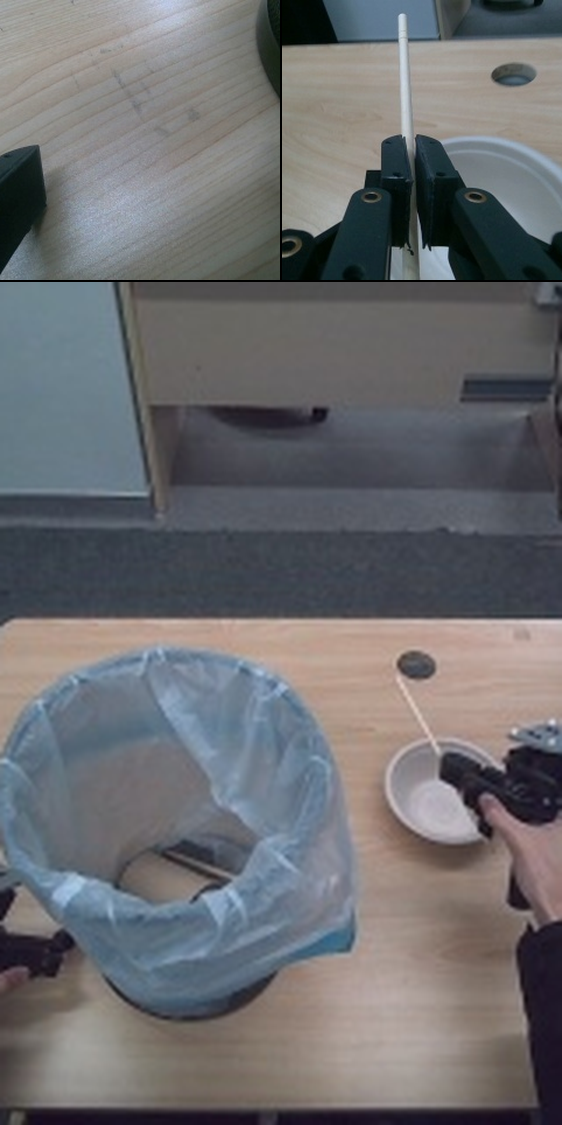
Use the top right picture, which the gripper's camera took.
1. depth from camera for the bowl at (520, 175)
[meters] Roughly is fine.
Roughly 0.19 m from the viewpoint.
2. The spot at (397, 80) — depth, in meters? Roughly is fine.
0.37 m, roughly.
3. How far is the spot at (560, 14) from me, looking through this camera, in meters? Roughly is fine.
Around 1.56 m.
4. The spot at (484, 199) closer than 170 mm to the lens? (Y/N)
Y
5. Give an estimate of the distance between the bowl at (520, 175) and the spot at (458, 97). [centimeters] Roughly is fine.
15 cm or so.
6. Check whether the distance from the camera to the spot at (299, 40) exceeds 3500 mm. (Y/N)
N
